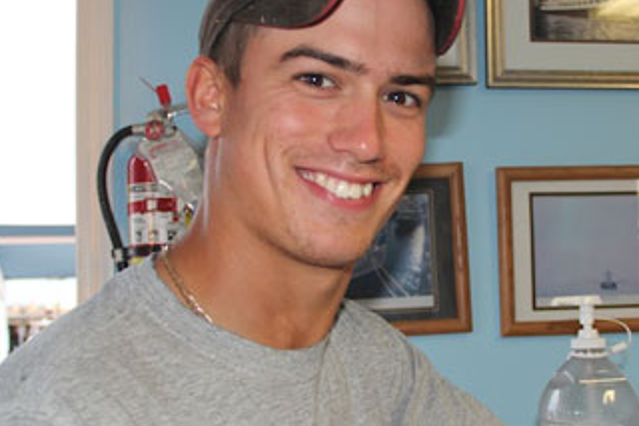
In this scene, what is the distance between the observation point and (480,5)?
1.99 m

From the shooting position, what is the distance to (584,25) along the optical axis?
2000mm

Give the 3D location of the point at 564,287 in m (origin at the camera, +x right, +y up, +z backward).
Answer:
(0.51, -0.15, -1.97)

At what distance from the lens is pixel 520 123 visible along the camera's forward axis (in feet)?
6.54

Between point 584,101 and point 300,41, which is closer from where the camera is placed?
point 300,41

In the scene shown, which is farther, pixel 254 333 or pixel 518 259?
pixel 518 259

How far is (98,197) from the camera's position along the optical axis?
1833 millimetres

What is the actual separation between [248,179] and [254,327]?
15 centimetres

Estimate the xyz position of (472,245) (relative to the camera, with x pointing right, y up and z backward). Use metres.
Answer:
(0.31, -0.07, -1.97)

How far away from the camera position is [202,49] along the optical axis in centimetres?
109

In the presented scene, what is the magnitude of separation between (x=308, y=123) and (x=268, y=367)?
0.25m

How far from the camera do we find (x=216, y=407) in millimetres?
913

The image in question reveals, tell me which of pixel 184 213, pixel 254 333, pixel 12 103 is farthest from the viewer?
pixel 12 103

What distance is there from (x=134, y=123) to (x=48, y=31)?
0.47 meters

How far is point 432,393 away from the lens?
1221mm

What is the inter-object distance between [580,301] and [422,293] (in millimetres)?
335

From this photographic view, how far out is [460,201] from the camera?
196cm

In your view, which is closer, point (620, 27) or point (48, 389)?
point (48, 389)

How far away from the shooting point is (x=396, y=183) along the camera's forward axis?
1.06m

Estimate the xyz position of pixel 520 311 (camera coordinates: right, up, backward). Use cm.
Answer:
(41, -20, -196)

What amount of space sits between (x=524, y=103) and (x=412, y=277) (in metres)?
0.43

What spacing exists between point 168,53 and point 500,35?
0.68 m

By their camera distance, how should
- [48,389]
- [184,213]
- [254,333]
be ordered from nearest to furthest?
[48,389] → [254,333] → [184,213]
